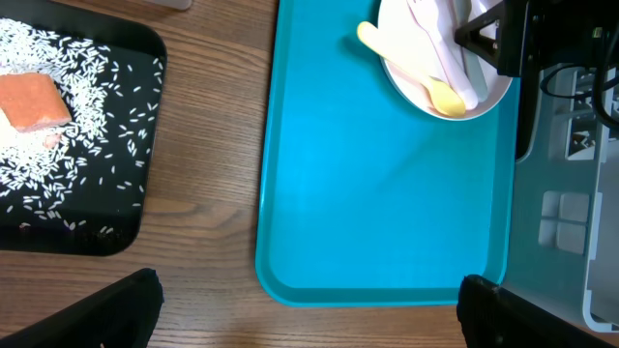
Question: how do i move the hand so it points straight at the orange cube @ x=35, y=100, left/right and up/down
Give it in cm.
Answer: left: 21.4cm; up: 1.8cm

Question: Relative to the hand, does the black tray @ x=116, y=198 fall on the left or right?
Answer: left

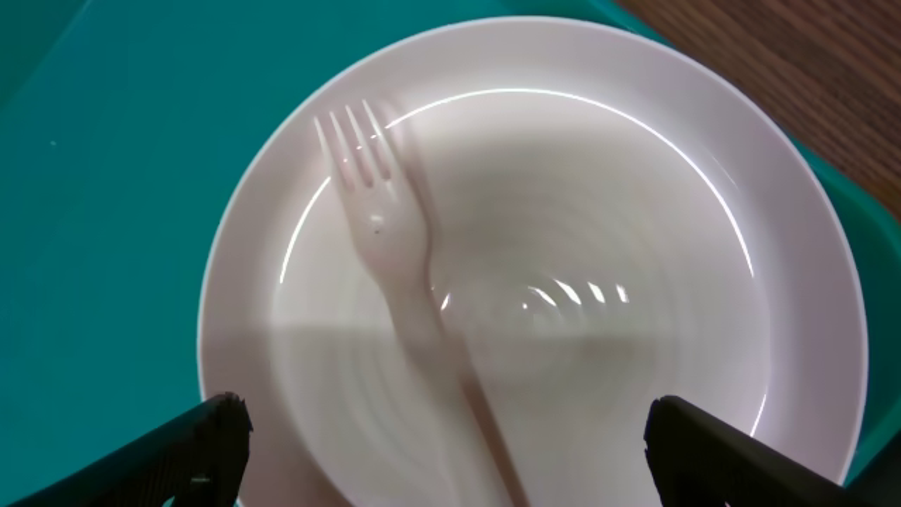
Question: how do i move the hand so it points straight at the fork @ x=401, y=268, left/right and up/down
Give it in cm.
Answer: left: 1.5cm; up: 0.3cm

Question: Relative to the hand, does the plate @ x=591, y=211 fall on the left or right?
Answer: right

